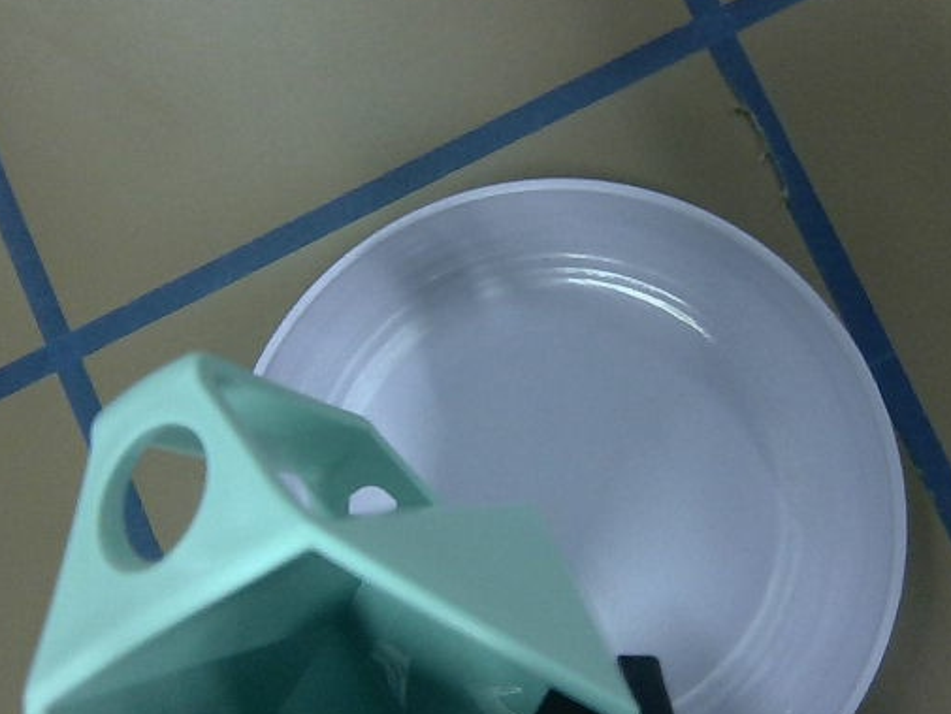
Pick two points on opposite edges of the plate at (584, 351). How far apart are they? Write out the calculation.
Actual size ≈ 18.1 cm
Edge pixels: (406, 217), (888, 636)
Size in pixels = sqrt((888 - 406)^2 + (636 - 217)^2) = 639 px
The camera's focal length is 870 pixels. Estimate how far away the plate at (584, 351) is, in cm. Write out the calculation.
Distance from the camera = focal length * actual size / size in pixels = 870 * 18.1 / 639 = 24.6 cm
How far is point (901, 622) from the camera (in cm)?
26.8
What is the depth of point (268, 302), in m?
0.290
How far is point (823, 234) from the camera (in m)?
0.272
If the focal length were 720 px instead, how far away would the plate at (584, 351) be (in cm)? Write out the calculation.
Distance from the camera = focal length * actual size / size in pixels = 720 * 18.1 / 639 = 20.4 cm
